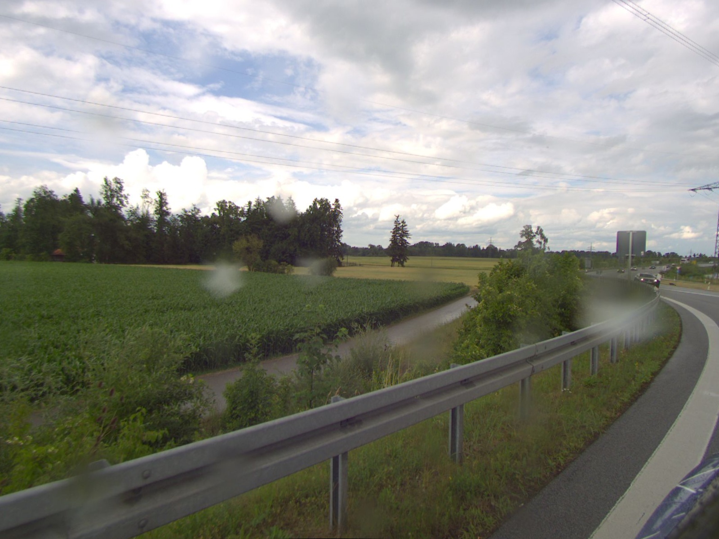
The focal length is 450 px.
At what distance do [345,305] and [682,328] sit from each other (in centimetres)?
2712

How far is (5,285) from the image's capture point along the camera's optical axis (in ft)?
149

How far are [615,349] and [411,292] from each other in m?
40.0

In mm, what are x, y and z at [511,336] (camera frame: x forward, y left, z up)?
(11055, -3654, -1548)

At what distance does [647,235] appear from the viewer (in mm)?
15491

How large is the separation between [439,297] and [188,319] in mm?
32721

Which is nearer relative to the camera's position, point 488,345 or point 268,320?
point 488,345

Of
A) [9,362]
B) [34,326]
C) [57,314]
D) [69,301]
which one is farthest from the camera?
[69,301]

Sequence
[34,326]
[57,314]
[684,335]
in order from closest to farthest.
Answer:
[684,335] → [34,326] → [57,314]

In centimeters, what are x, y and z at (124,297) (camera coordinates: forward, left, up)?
(3921, 2126, -242)

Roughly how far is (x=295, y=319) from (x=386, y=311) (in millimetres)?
10839

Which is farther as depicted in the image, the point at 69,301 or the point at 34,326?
the point at 69,301

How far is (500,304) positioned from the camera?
10923 millimetres

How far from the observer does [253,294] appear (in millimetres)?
44332

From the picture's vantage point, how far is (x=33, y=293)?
130 feet

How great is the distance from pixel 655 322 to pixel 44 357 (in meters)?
20.8

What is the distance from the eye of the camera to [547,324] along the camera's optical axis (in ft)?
39.5

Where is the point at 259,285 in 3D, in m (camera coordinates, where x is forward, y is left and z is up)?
(57.08, 12.92, -1.97)

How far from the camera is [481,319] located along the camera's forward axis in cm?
1130

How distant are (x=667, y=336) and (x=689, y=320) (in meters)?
3.96

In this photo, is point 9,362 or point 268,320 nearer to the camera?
point 9,362

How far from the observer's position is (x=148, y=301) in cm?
3605

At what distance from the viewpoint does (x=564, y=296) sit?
13.3 metres
